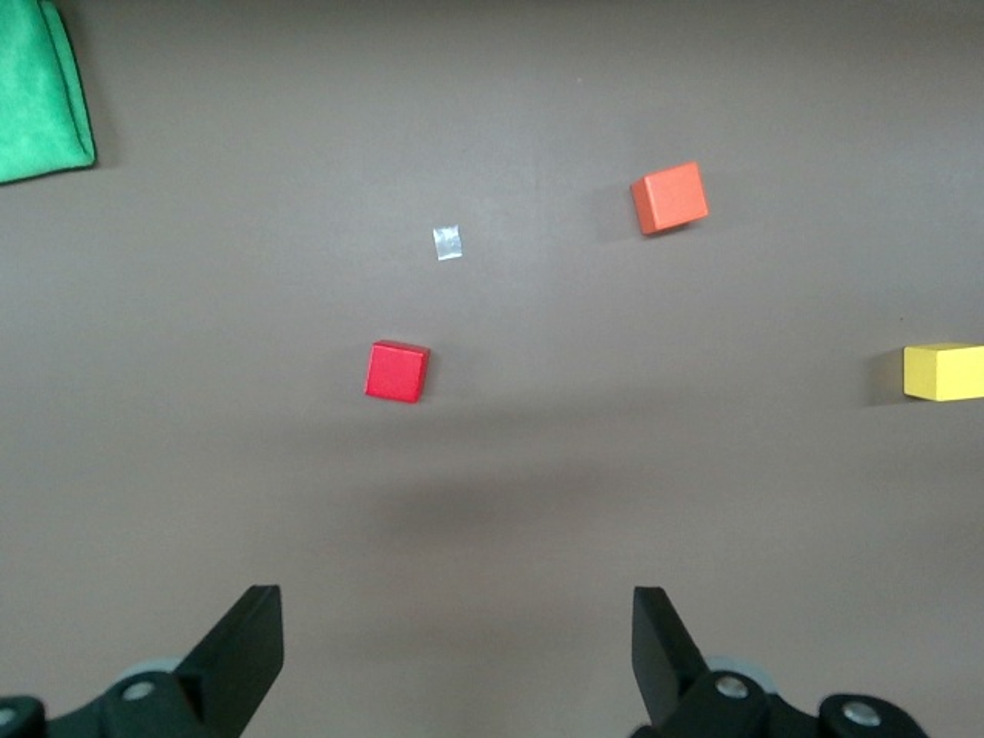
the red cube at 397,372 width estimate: 54 mm
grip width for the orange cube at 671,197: 64 mm
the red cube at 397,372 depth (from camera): 543 mm
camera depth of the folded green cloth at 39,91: 532 mm
